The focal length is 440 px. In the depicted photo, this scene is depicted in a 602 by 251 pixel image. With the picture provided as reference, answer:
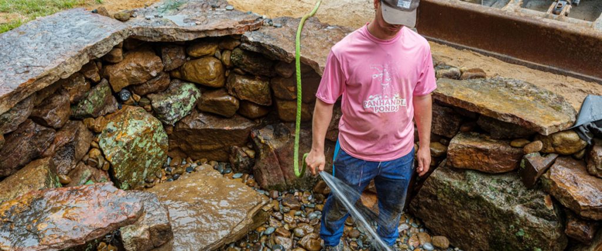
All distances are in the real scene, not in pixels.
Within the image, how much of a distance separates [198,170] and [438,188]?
2375mm

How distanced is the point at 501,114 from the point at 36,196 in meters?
3.28

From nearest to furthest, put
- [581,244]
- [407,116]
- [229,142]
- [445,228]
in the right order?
[407,116], [581,244], [445,228], [229,142]

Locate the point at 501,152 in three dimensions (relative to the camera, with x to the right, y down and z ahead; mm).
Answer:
(1530, 207, 3326)

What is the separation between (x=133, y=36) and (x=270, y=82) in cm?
135

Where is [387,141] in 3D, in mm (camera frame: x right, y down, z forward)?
(522, 96, 2635)

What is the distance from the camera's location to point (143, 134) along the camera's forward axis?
4281 mm

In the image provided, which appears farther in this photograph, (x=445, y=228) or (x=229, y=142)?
(x=229, y=142)

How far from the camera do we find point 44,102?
3514 mm

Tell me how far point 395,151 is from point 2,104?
2.63m

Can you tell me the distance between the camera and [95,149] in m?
4.00

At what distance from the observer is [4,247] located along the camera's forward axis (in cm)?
252

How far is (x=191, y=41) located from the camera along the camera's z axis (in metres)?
4.32

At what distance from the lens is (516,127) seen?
3.26 meters

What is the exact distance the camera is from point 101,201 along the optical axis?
2902 millimetres

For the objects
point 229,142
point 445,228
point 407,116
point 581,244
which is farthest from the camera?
point 229,142

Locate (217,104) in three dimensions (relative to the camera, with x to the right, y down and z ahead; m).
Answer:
(-0.88, -0.22, 4.58)

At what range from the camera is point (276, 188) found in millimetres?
4414

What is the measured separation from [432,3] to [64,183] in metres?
4.03

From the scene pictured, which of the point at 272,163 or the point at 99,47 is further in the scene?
the point at 272,163

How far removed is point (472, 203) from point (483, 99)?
841mm

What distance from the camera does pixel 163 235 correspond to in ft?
9.85

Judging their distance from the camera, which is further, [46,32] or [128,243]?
[46,32]
